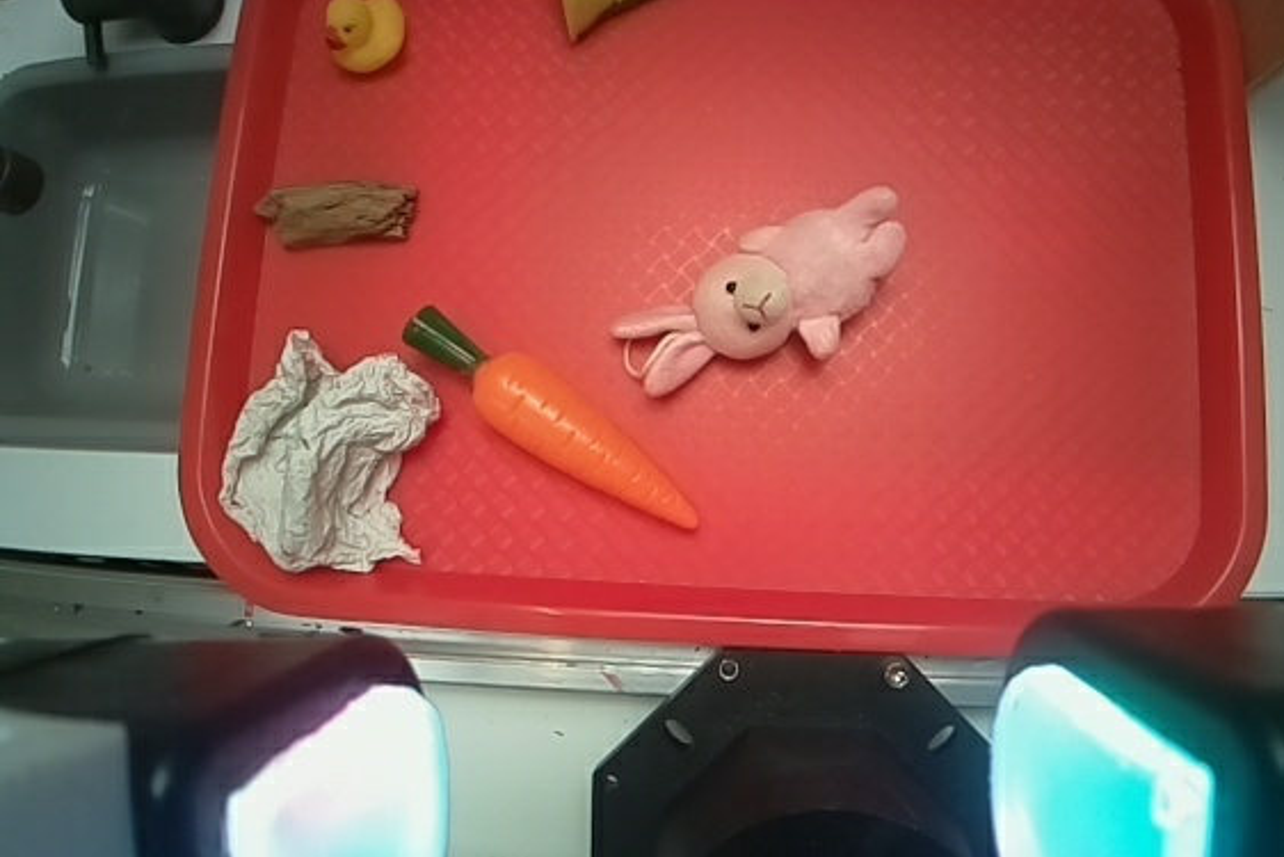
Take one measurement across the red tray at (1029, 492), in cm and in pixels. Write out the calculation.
Real span ≈ 42.8 cm
Edges: (205, 243), (1255, 285)
Span in pixels = √((1255 − 205)² + (285 − 243)²) = 1051 px
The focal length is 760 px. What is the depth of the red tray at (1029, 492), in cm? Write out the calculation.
Distance from the camera = focal length × real span / span in pixels = 760 × 42.8 / 1051 = 30.9 cm
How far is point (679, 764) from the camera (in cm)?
26.6
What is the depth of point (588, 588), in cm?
29.2
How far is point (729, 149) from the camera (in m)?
0.310
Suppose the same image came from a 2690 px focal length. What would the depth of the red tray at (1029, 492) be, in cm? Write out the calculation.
Distance from the camera = focal length × real span / span in pixels = 2690 × 42.8 / 1051 = 109.5 cm
